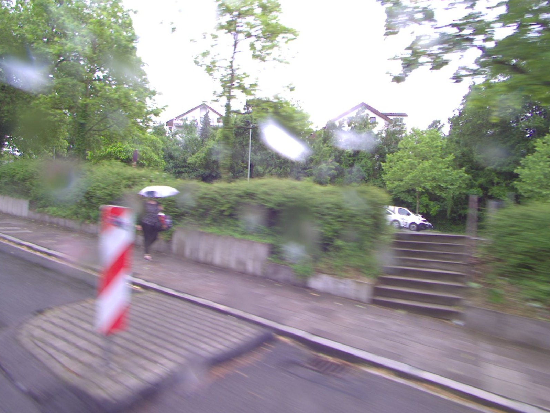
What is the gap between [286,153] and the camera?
39281 millimetres

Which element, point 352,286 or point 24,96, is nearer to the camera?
point 352,286

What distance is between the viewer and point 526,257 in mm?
5835

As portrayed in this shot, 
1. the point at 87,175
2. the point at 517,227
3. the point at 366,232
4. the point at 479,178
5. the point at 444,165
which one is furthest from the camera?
the point at 479,178

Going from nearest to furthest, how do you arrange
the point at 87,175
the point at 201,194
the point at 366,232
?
the point at 366,232 → the point at 201,194 → the point at 87,175

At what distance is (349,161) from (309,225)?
46.6 m

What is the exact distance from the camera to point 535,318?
508cm

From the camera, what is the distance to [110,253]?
329 inches

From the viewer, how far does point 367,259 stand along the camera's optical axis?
7.12m

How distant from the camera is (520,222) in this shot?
631cm

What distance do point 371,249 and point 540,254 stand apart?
9.42ft

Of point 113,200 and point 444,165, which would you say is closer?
point 113,200

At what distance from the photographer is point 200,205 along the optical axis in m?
9.10

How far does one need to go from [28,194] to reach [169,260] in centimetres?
1001

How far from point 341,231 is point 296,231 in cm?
97

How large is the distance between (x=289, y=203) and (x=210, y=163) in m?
41.3

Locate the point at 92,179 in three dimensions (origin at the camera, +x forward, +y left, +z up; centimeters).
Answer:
(1174, 638, 90)

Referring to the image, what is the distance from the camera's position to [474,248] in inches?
280

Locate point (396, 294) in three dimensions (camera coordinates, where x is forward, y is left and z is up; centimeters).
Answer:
(635, -226, -158)

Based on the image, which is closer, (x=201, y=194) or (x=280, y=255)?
(x=280, y=255)

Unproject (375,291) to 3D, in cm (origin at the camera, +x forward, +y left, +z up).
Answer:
(649, -191, -157)

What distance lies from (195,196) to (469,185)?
143 feet

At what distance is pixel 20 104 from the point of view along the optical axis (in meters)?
16.6
